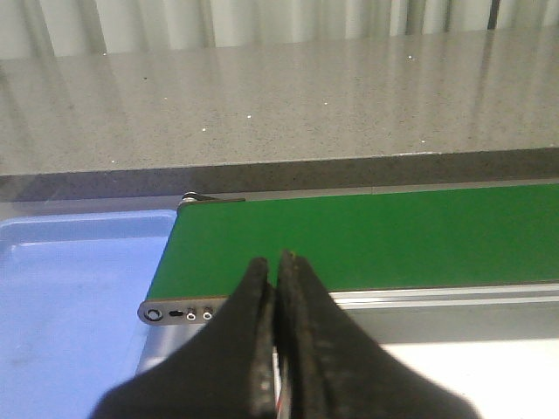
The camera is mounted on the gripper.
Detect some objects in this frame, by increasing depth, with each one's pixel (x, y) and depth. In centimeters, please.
1. green board: [499, 235], 40.8 cm
2. blue tray: [72, 287], 49.0 cm

